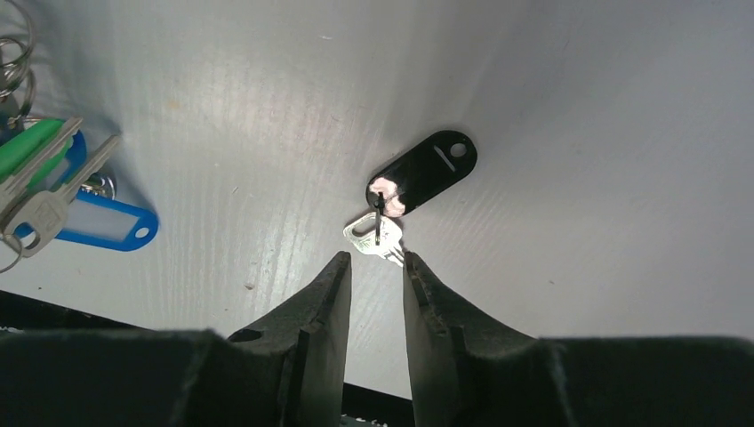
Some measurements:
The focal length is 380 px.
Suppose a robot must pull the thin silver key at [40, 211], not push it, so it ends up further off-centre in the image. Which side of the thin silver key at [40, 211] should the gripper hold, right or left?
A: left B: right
A
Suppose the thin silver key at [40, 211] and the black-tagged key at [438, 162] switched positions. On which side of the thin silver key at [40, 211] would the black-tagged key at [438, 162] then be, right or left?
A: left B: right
A
